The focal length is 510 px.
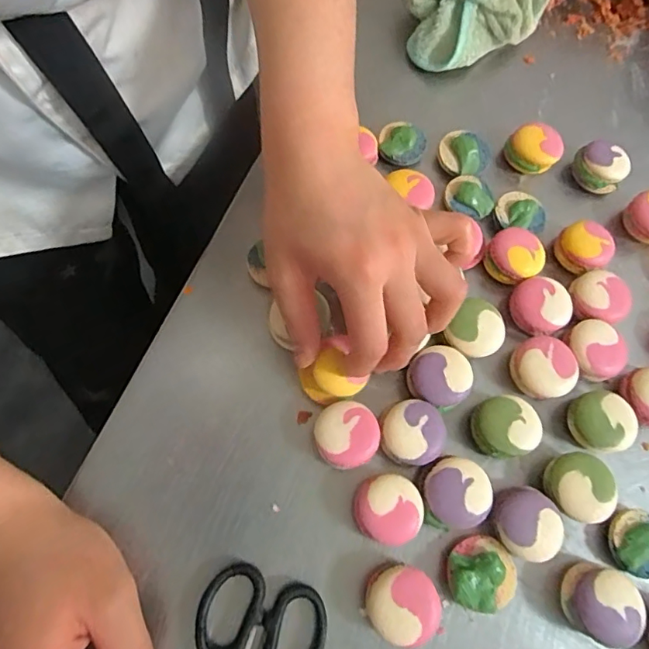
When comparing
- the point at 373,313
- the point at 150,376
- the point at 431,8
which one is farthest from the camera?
the point at 431,8

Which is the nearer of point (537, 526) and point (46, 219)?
point (537, 526)

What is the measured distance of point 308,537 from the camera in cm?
29.2

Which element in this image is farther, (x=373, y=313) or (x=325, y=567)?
(x=325, y=567)

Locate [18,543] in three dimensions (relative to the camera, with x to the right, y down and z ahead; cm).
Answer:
(-13.8, 9.9, 23.3)

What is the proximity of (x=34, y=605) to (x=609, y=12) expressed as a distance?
1.997 ft

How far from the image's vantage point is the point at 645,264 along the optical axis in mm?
377

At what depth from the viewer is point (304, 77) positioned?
0.856ft

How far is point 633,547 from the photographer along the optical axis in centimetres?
29.1

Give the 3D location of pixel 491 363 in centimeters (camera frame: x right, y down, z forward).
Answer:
(11.2, 2.6, 34.4)

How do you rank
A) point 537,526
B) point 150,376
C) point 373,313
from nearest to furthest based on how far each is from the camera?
point 373,313, point 537,526, point 150,376

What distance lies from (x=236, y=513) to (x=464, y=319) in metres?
0.178

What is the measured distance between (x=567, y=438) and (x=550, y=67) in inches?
12.42

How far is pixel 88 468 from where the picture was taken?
291 mm

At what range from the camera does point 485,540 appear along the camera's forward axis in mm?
292

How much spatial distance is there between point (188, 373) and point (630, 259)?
32.8cm

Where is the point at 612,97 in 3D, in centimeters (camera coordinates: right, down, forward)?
(24.8, -19.6, 43.6)

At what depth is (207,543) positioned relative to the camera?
285mm

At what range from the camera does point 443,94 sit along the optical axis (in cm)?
43.7

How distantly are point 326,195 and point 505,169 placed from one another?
0.207m

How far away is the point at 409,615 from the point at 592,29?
0.498 m

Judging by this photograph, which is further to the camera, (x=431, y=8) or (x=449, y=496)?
(x=431, y=8)

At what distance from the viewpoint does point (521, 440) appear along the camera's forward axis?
0.978 ft
